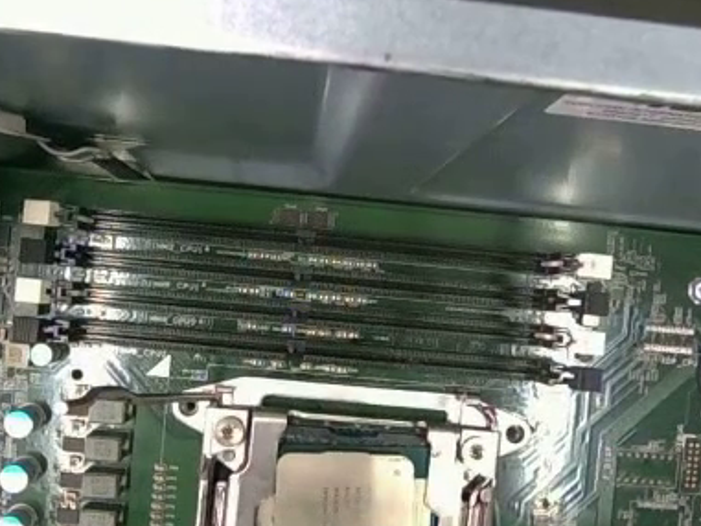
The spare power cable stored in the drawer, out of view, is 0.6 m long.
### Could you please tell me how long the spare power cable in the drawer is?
0.6 m

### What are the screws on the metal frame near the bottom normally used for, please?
Fastening parts together

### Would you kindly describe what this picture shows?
It shows the inside of a computer case, with a green circuit board carrying a row of long, empty memory slots above a processor in a metal socket frame, and a grey metal wall along the top.

### Depth estimate for the cpu at x=339, y=508, please.
~20.1 cm

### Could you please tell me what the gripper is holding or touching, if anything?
Nothing; no gripper is visible

